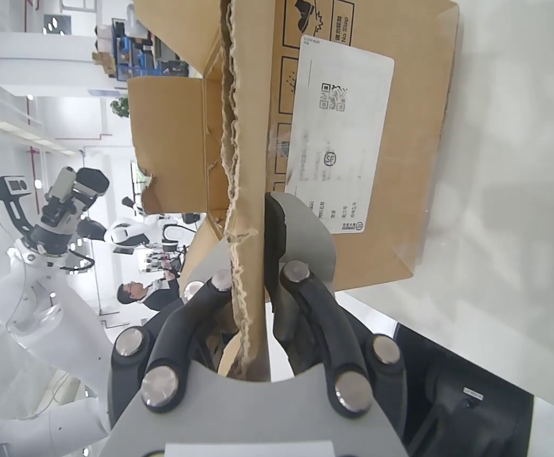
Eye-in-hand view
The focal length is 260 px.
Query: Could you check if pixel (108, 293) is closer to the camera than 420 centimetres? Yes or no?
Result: No
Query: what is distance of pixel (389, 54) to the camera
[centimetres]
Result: The camera is 16.5 centimetres from pixel (389, 54).
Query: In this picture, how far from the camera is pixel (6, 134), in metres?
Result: Close to 4.144 metres.
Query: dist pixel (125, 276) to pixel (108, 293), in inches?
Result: Around 25.6 inches.
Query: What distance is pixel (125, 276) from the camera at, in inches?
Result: 233.2 inches from the camera.
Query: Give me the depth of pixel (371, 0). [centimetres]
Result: The camera is 14.8 centimetres from pixel (371, 0).
